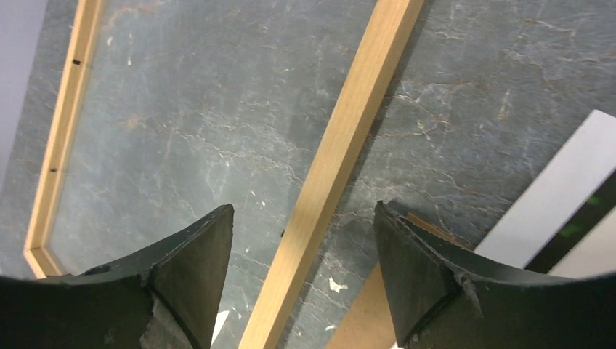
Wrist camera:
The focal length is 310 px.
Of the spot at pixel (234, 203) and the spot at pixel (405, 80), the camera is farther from the spot at pixel (234, 203).
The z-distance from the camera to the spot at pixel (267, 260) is 189 mm.
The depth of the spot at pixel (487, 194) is 129 mm.
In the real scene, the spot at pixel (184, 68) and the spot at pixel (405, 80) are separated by 171 mm, point to point.
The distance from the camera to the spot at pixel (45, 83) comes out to 388 mm.
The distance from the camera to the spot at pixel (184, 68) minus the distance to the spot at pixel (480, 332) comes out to 178 mm.
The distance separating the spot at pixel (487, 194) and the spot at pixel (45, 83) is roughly 492 mm.
